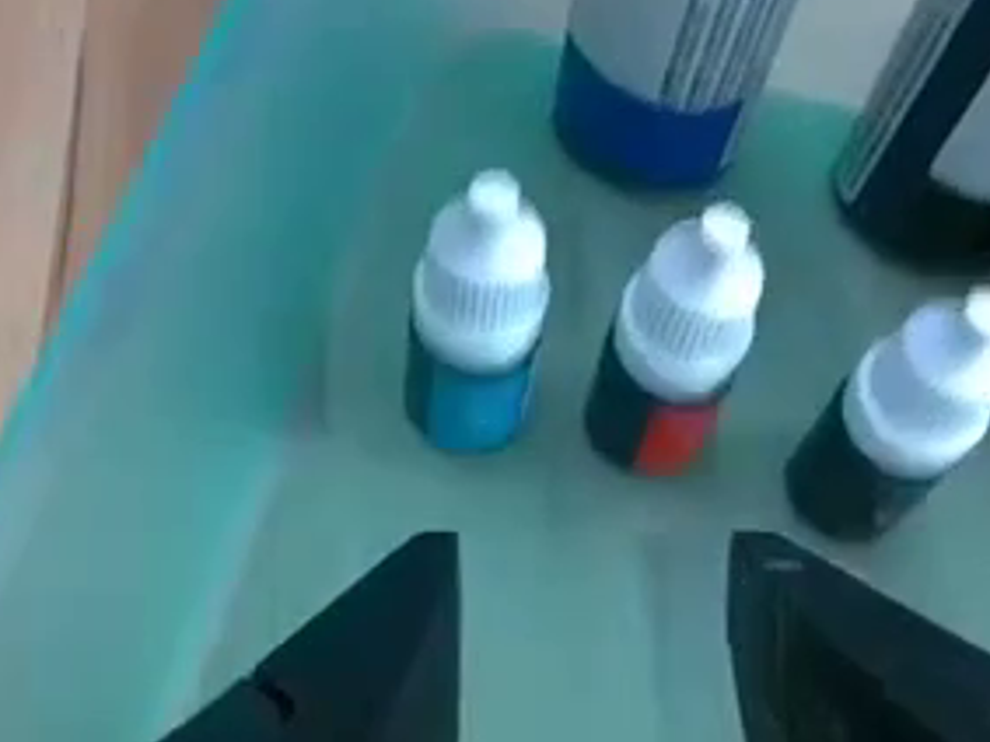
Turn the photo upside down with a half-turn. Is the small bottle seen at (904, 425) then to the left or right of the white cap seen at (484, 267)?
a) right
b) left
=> b) left
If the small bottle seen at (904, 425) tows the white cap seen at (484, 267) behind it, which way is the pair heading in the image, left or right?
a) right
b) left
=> a) right
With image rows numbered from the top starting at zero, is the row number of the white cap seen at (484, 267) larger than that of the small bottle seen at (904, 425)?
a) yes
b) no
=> b) no
